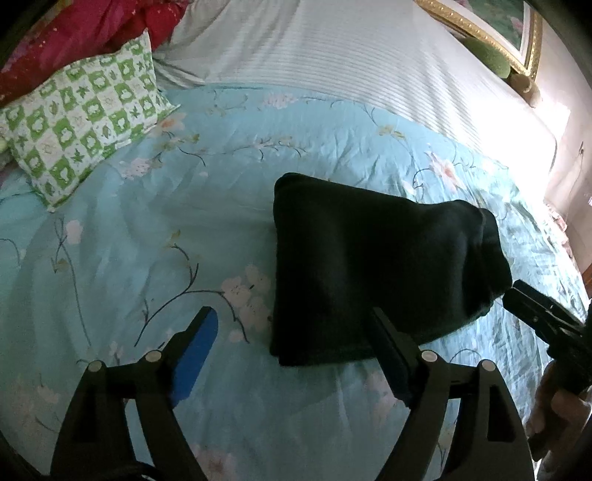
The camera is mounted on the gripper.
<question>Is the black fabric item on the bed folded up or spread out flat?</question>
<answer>It is folded up into a compact bundle.</answer>
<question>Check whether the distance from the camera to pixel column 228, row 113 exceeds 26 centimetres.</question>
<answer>Yes</answer>
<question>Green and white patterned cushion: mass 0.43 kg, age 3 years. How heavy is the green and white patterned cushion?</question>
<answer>The cushion has a mass of 0.43 kg.</answer>
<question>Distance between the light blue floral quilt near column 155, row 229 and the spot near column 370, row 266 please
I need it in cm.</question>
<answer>22.3 centimetres</answer>
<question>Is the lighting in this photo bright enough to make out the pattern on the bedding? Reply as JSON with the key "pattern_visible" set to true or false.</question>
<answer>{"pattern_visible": true}</answer>
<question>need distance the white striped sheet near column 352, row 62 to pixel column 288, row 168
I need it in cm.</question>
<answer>34.9 centimetres</answer>
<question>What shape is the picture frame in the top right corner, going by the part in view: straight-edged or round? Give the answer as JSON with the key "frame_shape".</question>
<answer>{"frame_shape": "straight-edged"}</answer>
